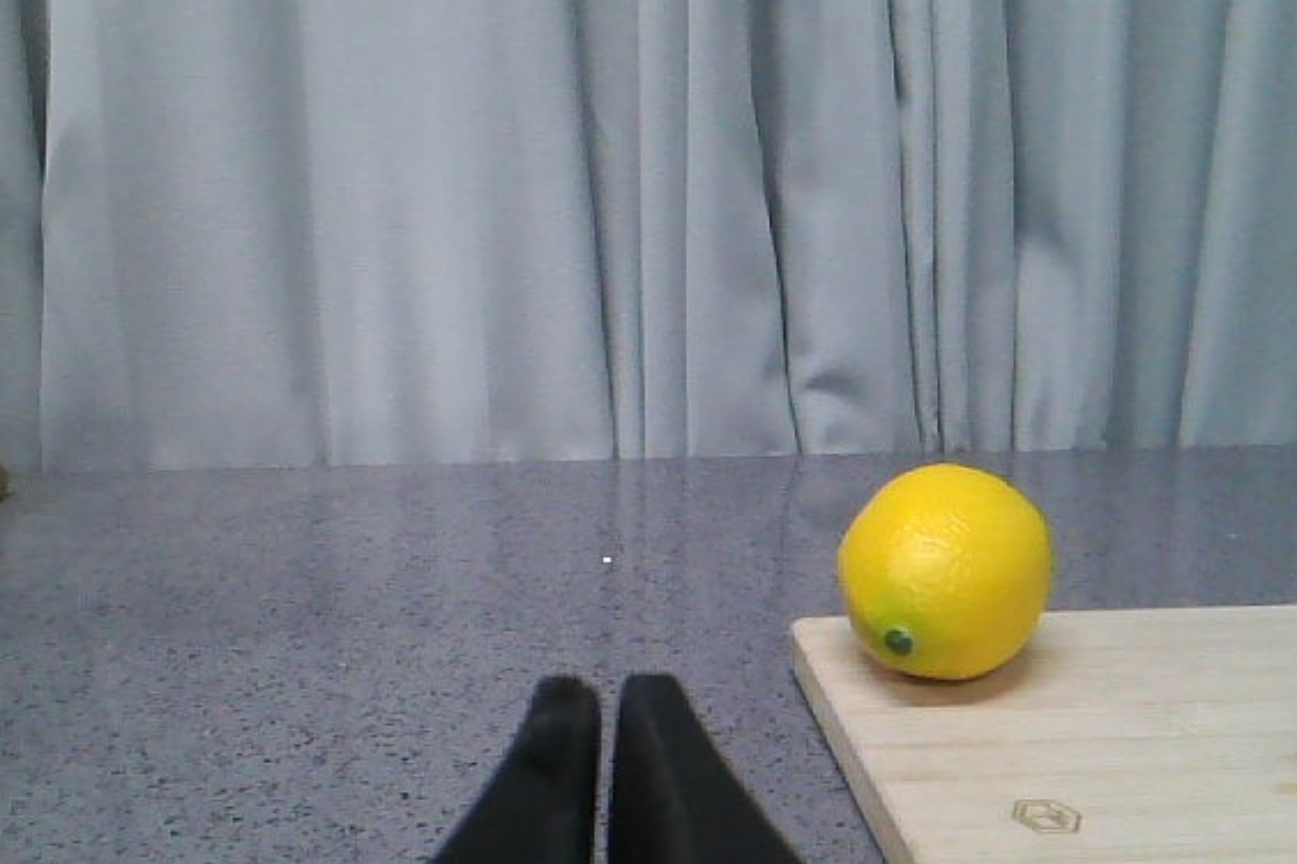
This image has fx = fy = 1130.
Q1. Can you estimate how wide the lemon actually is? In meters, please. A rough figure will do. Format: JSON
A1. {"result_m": 0.07}

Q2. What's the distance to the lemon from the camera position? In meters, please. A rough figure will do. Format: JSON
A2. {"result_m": 0.36}

